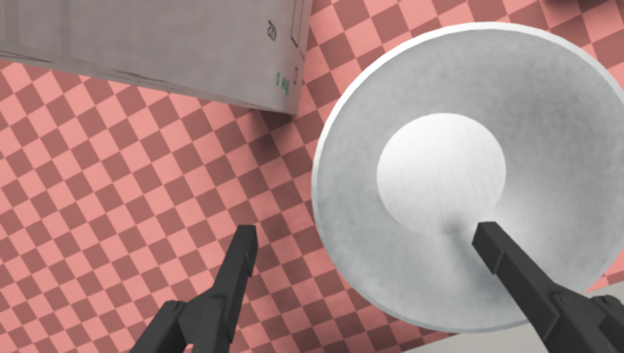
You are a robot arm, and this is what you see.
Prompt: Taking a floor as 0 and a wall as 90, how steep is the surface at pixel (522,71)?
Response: about 53 degrees

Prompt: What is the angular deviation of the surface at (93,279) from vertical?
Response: about 90 degrees

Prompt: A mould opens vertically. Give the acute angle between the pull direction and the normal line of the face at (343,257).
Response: about 69 degrees

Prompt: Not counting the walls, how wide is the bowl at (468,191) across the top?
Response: about 15.1 cm

